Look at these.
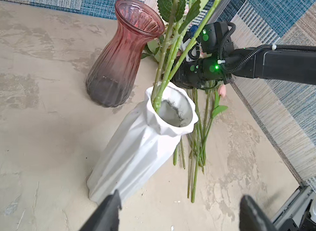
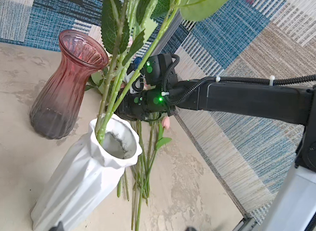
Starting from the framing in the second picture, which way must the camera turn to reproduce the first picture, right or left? left
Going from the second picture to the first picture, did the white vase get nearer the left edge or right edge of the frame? right edge
